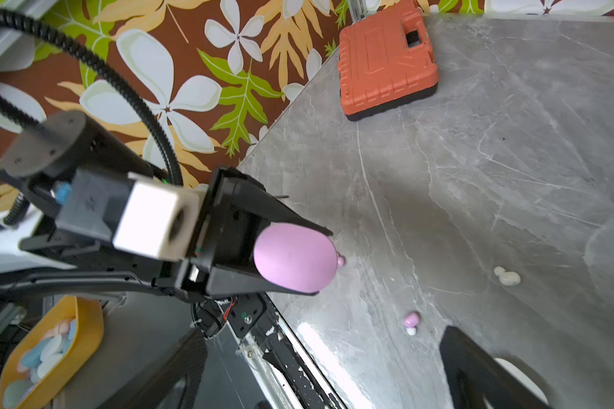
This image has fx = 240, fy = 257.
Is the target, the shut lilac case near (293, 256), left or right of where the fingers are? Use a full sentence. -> Relative to the gripper, the shut lilac case is on the left.
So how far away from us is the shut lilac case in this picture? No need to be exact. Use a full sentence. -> The distance from the camera to the shut lilac case is 6 in.
